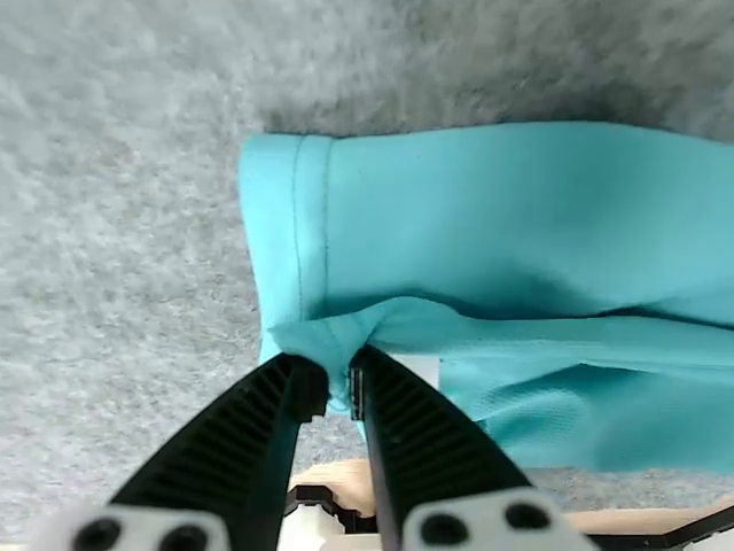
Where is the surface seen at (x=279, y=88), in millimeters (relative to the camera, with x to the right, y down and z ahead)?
(-16, -40, 114)

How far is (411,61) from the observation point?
111mm

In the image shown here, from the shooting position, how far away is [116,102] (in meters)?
0.115

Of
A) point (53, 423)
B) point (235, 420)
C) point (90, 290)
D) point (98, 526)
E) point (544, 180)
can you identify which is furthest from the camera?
point (53, 423)

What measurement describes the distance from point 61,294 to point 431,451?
0.119 meters

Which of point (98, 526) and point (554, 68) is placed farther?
point (554, 68)

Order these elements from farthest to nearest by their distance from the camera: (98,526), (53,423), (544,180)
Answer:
(53,423) → (544,180) → (98,526)

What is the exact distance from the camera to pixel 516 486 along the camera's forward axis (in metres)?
0.082

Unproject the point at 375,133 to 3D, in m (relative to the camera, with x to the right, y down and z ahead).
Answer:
(0.005, -0.032, 0.122)

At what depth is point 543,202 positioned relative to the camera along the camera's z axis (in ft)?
0.415

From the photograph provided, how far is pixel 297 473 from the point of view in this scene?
0.720 ft

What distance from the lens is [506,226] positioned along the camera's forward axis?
0.128 m

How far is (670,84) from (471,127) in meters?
0.045

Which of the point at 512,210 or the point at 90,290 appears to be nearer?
the point at 512,210

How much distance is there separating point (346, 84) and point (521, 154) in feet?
0.141

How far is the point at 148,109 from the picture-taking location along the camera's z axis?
0.380 ft

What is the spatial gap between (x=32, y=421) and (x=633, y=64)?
0.732 feet

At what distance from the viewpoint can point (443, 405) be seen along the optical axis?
103 mm

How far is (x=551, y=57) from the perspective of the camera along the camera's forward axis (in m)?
0.112

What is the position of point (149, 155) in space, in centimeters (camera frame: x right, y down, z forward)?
(-4.8, -2.7, 12.3)

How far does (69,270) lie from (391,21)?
10.9 cm

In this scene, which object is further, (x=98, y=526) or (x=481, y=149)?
(x=481, y=149)
